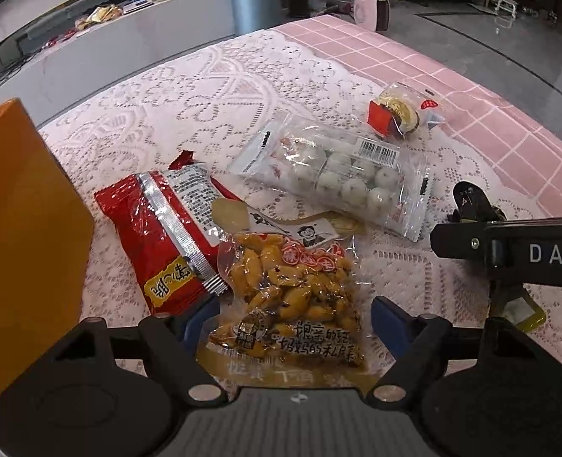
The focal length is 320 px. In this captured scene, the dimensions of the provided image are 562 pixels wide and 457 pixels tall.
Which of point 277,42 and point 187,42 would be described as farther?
point 187,42

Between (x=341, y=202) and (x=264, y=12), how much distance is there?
4.715 ft

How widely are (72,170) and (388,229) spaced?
0.289 m

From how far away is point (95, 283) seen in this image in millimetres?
186

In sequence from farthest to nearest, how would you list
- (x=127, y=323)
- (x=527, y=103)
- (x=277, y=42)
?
(x=527, y=103), (x=277, y=42), (x=127, y=323)

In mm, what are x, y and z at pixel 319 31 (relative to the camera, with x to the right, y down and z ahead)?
(53, -292, 401)

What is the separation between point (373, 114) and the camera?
23.7cm

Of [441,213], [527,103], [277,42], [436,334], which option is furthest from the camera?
[527,103]

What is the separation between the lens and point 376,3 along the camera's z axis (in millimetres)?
1211

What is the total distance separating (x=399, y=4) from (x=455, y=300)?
2506 mm

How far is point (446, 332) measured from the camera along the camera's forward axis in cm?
8.0

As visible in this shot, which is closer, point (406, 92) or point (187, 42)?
point (406, 92)

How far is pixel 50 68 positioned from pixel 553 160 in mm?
1666

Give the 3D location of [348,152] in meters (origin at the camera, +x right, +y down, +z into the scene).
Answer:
(0.043, -0.049, 0.197)

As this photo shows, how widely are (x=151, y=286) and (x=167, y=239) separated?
0.029 m

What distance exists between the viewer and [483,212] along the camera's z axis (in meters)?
0.140

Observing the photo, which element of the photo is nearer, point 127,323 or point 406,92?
point 127,323

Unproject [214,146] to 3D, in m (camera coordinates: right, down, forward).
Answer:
(-0.056, -0.068, 0.253)

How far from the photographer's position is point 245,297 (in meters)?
0.151

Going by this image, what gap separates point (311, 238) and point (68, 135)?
31.9 cm

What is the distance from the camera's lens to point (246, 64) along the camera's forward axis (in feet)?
1.119

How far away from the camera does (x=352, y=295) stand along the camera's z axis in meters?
0.168

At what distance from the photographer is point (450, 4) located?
6.621 ft
